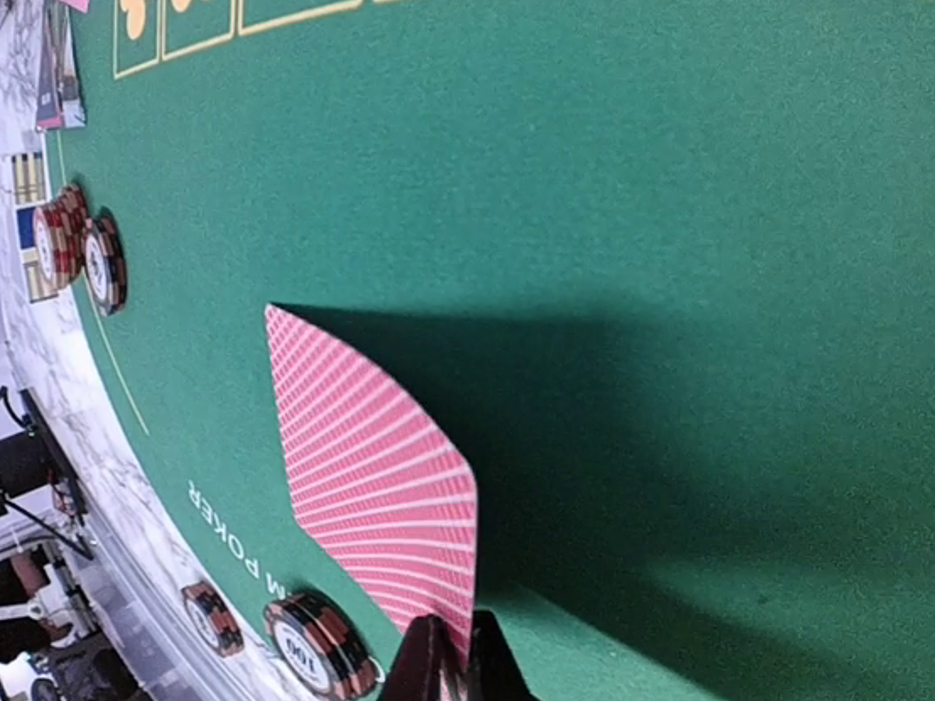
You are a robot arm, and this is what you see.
gripper-frame offset to the pink-red-backed playing card seen at <383, 490> (millimeters) = left by 13, up by 14, forward by 25
